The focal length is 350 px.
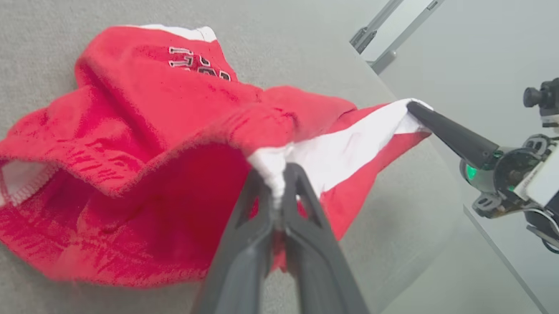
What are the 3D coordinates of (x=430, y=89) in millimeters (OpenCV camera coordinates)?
(500, -225, 1148)

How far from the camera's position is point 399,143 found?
295 millimetres

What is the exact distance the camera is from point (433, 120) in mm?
300

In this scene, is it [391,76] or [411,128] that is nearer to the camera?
[411,128]

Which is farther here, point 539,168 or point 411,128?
point 411,128

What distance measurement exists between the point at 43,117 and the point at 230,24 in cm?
34.5

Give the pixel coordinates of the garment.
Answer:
(127, 160)

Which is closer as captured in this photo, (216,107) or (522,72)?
(216,107)

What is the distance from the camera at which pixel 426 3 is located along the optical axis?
110.4cm

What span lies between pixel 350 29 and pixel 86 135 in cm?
118.3

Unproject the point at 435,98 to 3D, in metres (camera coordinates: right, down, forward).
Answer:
(0.511, -0.192, 1.136)

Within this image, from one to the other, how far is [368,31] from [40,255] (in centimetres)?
127.5

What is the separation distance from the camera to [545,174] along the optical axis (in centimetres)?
24.6

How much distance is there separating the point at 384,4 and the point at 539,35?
0.488m

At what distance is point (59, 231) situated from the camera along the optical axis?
0.179m

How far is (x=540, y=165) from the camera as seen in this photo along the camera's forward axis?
9.85 inches

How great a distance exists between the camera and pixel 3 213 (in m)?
0.174

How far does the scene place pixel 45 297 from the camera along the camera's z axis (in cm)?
19.1
